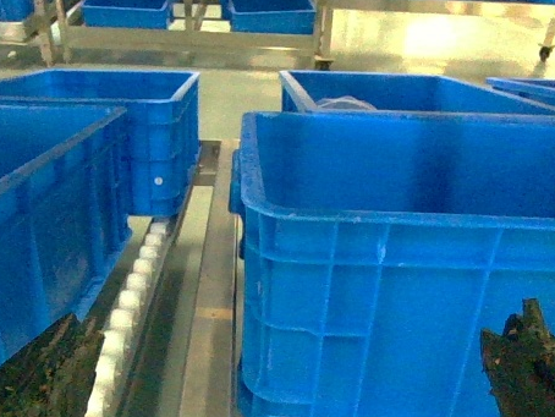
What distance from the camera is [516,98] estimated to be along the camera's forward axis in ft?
2.548

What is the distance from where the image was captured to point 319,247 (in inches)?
10.74

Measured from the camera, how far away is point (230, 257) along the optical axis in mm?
580

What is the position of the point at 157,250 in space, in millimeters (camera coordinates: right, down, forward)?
(-150, 52, 605)

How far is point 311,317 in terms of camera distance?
29.3 cm

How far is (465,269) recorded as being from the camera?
0.282 meters

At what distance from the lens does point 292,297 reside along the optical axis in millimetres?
288

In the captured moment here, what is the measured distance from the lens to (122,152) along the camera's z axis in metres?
0.623

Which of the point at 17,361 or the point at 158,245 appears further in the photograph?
the point at 158,245

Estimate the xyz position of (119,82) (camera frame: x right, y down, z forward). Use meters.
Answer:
(-0.319, -0.254, 0.983)

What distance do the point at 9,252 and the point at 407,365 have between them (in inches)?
10.24

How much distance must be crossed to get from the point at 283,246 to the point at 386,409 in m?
0.138

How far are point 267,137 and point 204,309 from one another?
0.214 m

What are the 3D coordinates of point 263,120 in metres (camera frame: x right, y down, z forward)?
(-0.017, -0.101, 0.571)

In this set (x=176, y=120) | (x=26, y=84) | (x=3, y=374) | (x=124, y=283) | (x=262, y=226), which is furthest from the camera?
(x=26, y=84)

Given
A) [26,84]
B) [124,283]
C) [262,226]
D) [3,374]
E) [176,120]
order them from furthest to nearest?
[26,84], [176,120], [124,283], [262,226], [3,374]

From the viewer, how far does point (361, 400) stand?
318 mm

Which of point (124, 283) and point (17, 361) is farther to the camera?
point (124, 283)

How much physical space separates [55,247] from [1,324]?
3.91 inches

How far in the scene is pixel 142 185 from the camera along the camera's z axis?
25.98 inches

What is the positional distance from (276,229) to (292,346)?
0.081 metres

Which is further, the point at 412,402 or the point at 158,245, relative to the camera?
the point at 158,245

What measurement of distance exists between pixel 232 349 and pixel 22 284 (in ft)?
0.616
